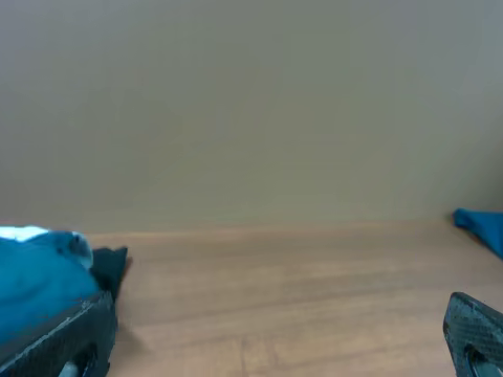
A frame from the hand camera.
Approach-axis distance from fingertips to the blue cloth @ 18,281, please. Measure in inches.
6.4 in along the approach axis.
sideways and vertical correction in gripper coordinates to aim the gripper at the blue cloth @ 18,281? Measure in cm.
Go 23.7 cm to the left and 13.4 cm down.
